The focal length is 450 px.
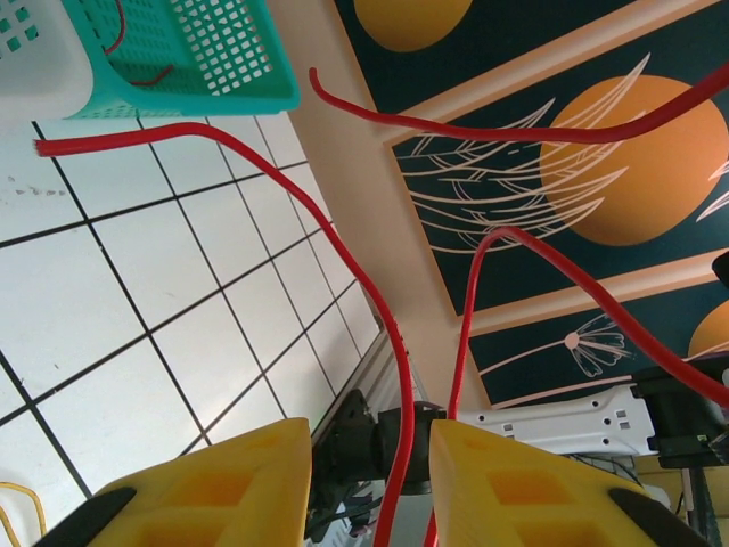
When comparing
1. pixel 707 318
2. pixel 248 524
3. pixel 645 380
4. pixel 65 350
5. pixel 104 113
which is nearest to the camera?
pixel 248 524

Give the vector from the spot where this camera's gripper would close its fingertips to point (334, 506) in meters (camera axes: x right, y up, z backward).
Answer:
(-0.033, -0.223, -0.407)

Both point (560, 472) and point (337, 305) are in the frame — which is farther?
point (337, 305)

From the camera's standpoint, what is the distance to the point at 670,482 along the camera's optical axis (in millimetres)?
574

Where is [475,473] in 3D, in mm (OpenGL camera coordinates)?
(17, -30, -68)

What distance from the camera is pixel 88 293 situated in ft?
1.099

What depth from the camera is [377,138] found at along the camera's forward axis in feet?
2.377

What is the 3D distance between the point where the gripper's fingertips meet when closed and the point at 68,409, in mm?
293

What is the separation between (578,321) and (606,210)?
18.2 centimetres

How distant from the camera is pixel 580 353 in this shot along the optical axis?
0.733m

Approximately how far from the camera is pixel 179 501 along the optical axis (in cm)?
6.3

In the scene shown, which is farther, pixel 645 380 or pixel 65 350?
pixel 645 380

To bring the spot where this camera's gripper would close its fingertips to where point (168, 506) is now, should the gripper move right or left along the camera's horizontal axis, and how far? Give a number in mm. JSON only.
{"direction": "left", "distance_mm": 28}

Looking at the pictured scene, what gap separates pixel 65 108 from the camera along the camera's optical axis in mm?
245

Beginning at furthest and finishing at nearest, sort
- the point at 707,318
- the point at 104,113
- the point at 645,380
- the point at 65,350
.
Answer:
the point at 707,318
the point at 645,380
the point at 104,113
the point at 65,350

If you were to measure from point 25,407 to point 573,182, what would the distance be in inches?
26.56

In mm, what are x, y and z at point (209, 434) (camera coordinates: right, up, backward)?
(-135, -140, -396)

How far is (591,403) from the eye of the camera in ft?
1.416

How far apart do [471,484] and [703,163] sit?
706 mm

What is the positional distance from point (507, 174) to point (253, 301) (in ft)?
1.395

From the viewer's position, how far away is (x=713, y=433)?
0.394 meters

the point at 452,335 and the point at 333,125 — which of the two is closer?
the point at 333,125

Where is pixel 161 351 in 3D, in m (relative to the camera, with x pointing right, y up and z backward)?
(-0.169, -0.063, -0.377)

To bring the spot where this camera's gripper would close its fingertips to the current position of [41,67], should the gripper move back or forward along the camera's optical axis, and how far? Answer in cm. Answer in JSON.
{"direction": "forward", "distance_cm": 16.1}

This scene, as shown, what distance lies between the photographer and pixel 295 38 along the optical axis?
712mm

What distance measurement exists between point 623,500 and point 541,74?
67.3 centimetres

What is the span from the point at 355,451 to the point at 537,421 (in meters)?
0.195
